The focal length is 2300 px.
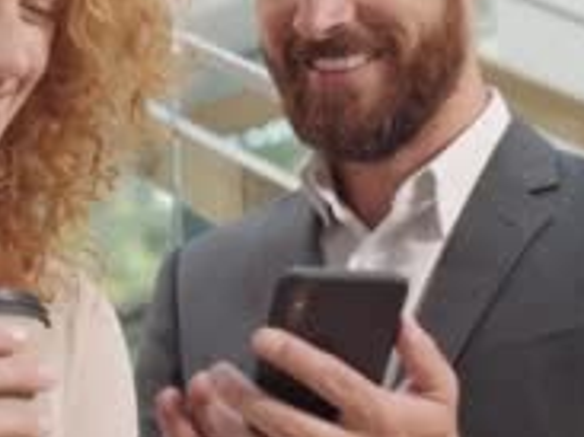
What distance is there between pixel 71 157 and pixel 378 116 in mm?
401

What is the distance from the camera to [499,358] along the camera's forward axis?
6.86ft

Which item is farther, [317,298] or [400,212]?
[400,212]

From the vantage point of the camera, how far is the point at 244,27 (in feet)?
26.2

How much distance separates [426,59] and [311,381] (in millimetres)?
699

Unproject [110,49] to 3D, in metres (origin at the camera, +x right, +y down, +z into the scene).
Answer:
(-0.15, -0.14, 1.85)

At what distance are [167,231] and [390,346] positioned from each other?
7.13 ft

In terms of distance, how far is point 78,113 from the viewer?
1.90 m

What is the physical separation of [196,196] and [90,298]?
183 centimetres

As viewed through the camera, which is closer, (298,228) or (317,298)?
(317,298)

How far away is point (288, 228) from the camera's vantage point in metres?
2.33

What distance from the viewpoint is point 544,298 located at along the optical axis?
2.10 metres

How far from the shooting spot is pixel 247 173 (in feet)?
11.9

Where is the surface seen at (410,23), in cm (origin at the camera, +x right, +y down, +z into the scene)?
(11, -19, 222)

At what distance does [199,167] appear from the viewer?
3740 millimetres

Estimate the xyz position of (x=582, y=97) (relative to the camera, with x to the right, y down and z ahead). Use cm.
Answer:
(64, -27, 513)

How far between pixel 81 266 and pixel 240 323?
342 mm

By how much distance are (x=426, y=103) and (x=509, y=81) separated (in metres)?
2.79

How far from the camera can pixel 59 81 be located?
1886 millimetres

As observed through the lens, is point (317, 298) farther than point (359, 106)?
No

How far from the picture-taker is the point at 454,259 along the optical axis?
2143mm
